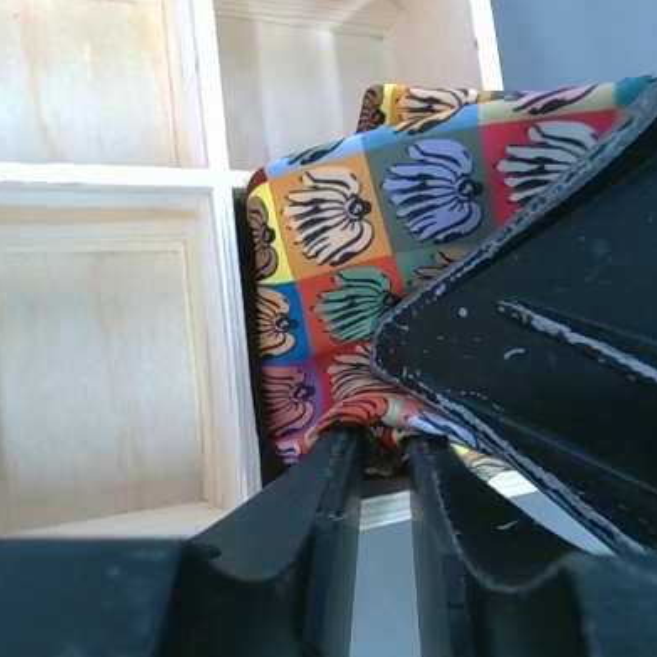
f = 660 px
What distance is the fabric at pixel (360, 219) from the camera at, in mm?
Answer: 128 millimeters
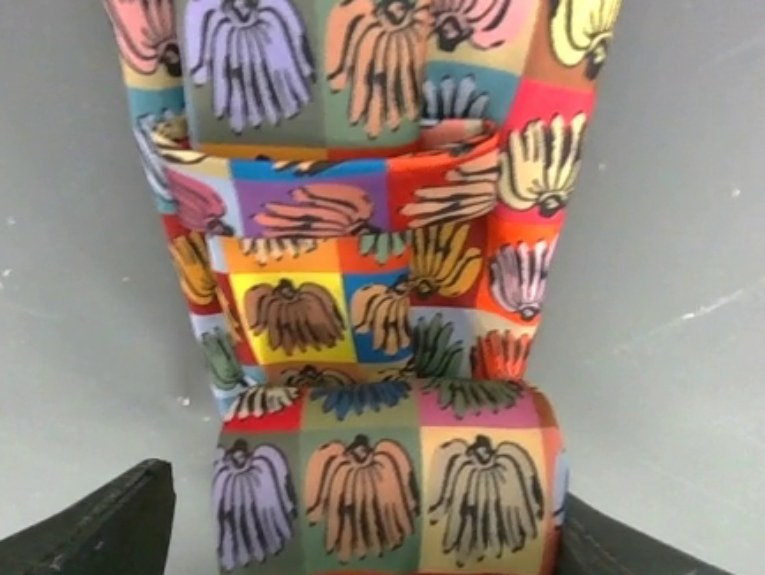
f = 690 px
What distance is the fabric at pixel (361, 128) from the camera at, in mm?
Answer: 94 millimeters
